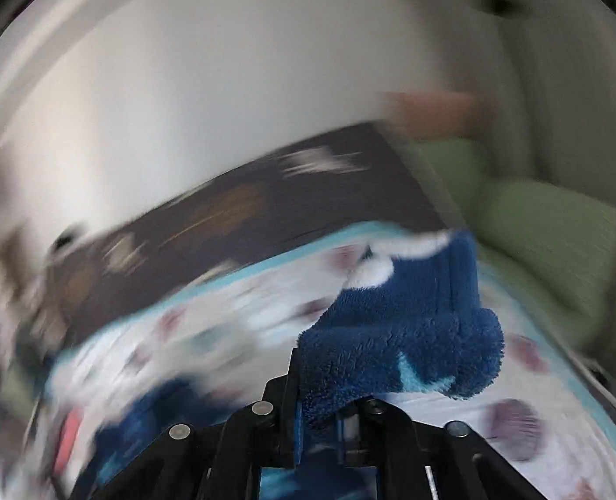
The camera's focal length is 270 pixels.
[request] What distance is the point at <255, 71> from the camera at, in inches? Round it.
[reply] 40 inches.
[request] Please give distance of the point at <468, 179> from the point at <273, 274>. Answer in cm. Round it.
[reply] Looks like 80 centimetres.
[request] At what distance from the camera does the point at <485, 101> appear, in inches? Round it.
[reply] I'd estimate 32 inches.
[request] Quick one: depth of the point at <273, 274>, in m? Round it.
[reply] That's 0.76 metres.
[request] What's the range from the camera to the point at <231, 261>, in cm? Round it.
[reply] Looks like 85 centimetres.
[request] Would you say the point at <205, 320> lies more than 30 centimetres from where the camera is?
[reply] yes
